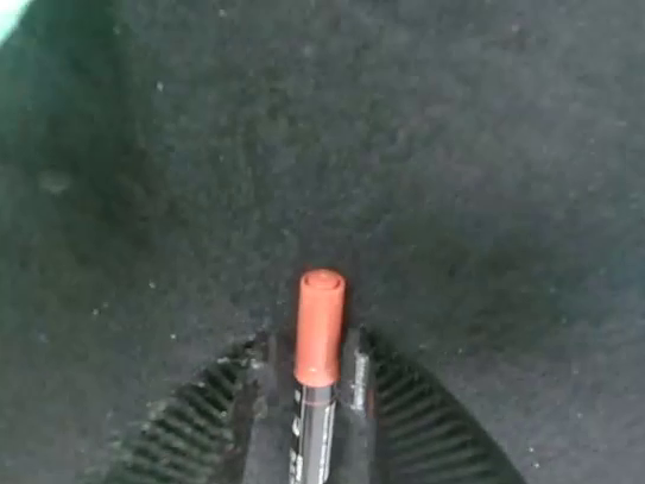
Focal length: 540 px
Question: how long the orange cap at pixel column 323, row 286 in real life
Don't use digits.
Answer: Thirty-one millimetres

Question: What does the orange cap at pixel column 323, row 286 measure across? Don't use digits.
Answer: Eleven millimetres

